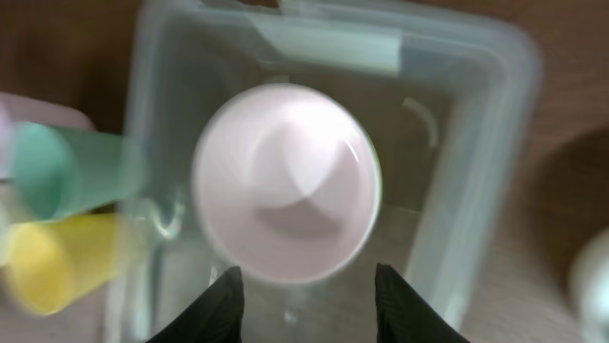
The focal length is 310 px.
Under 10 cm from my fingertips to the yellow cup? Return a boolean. False
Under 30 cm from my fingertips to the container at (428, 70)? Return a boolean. True
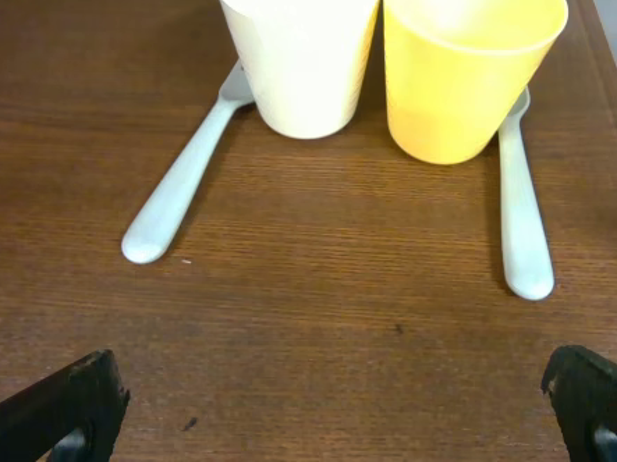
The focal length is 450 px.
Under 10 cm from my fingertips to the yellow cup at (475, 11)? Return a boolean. False
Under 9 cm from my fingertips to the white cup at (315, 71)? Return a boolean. False
